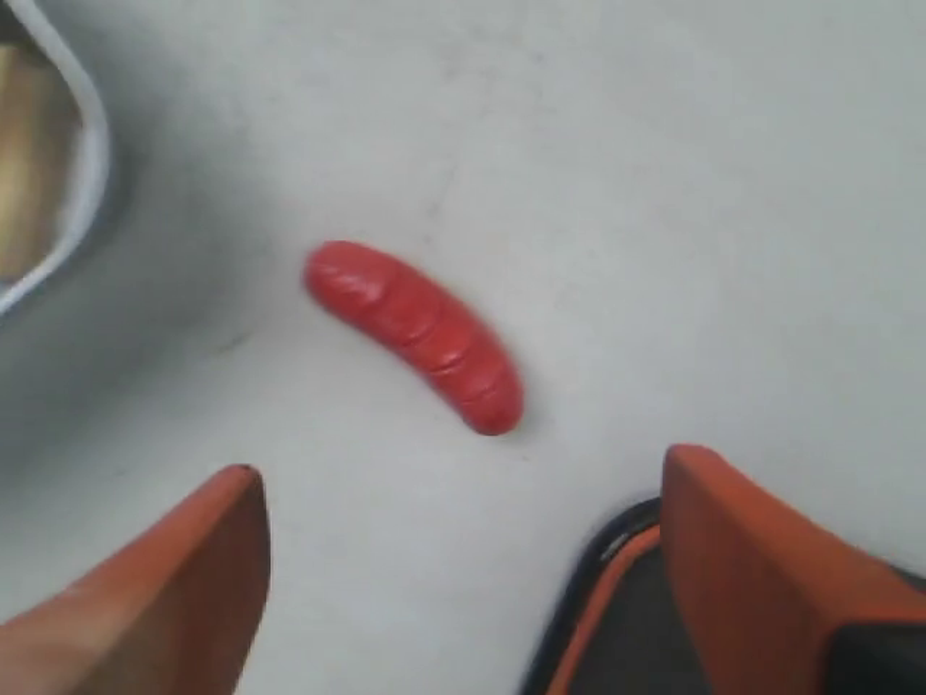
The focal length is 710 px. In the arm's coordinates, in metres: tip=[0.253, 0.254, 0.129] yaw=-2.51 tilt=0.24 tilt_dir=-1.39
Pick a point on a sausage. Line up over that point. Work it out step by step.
Sausage: at (365, 285)
Spot straight below the gripper: (422, 367)
Gap right in the image ~ -0.019 m
Gap up in the image ~ 0.027 m
Image right, in the arm's axes = (cos(yaw), sin(yaw)) = (cos(-2.51), sin(-2.51)) = (-0.807, -0.590)
Image up, in the arm's axes = (-sin(yaw), cos(yaw)) = (0.590, -0.807)
Move = gap right * image right + gap up * image up = -0.019 * (-0.807, -0.590) + 0.027 * (0.590, -0.807) = (0.031, -0.011) m
Goal = tip + move = (0.253, 0.254) + (0.031, -0.011) = (0.284, 0.243) m
Distance to move = sqrt(0.031**2 + (-0.011)**2) = 0.033 m
Lined up already (within 0.02 m)? 0.033 >= 0.02, so no
